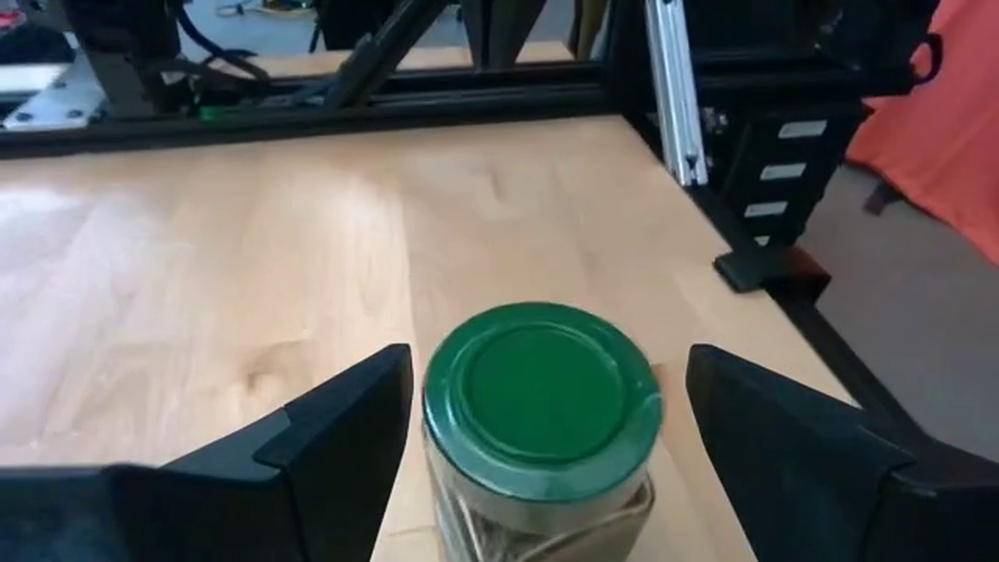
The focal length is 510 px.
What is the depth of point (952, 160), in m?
1.64
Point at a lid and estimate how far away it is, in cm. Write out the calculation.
Location: (542, 405)
Opposite edges: (425, 402), (661, 402)
Span in pixels = 661 - 425 = 236 px
Physical span ≈ 4.3 cm
Depth = focal length * physical span / span in pixels = 510 * 4.3 / 236 = 9.3 cm
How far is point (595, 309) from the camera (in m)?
0.26
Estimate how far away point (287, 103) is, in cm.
37.2
